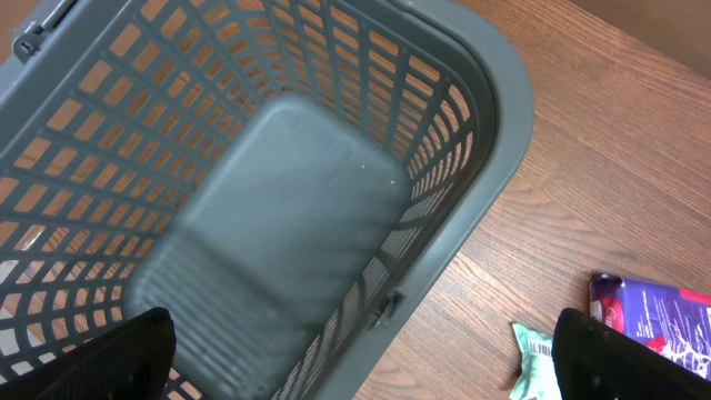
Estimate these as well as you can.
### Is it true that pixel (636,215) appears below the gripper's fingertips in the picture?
no

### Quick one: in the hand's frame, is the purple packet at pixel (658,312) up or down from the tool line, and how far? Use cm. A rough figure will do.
down 20

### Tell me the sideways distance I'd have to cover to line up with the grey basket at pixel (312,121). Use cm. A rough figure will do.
left 6

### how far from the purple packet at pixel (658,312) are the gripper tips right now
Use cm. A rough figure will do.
44

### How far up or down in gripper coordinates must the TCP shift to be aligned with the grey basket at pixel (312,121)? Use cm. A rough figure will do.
down 4

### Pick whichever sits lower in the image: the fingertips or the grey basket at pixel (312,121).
the fingertips

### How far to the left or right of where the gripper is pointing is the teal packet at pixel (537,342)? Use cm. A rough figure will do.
right 5

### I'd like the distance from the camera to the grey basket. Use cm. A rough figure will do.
48

